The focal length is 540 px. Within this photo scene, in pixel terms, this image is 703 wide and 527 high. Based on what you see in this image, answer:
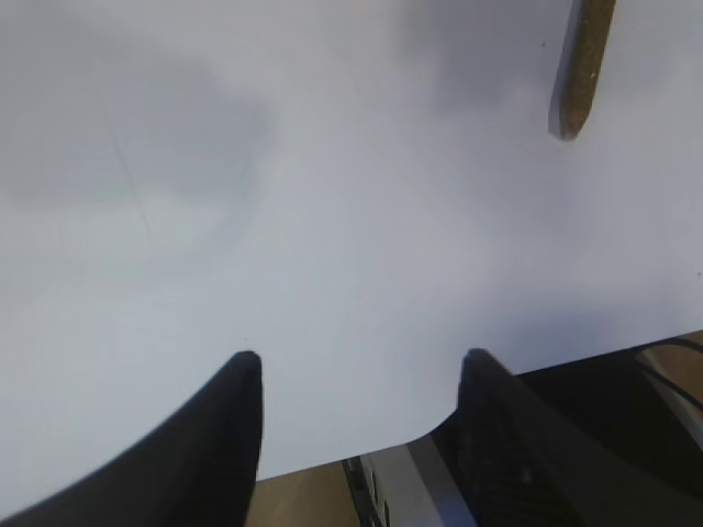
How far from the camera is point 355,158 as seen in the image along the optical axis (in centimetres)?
26.4

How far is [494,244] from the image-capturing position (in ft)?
0.924

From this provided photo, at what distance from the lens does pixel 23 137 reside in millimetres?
246

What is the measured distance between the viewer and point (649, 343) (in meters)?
0.306

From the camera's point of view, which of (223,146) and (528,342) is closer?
(223,146)

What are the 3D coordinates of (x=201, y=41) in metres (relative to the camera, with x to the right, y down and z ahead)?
(-0.067, -0.092, 0.245)

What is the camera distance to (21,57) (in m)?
0.238

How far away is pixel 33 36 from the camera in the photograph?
0.779ft

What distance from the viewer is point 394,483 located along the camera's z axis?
2.251 feet

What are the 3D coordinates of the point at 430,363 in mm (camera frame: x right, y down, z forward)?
(43, 64, 293)

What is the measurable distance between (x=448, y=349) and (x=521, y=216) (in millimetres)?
80

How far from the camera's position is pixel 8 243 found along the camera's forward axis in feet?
0.838

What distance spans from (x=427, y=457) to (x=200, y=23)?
556mm

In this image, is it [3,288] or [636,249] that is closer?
[3,288]

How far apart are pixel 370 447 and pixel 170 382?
0.113 m

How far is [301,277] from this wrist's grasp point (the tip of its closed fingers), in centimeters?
15.7

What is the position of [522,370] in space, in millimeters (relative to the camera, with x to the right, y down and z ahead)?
(95, 69, 301)

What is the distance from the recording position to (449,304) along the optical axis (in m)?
0.287

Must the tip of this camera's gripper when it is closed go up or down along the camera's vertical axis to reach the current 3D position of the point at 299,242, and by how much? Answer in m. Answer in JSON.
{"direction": "up", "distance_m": 0.033}

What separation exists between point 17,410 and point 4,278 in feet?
0.225

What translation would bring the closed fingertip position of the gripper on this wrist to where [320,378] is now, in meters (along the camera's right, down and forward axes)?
(-0.019, 0.039, 0.167)

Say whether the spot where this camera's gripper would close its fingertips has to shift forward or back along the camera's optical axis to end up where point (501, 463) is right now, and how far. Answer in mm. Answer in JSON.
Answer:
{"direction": "back", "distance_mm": 27}

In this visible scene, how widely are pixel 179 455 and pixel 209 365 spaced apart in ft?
0.690

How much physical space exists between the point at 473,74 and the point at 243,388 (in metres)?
0.210
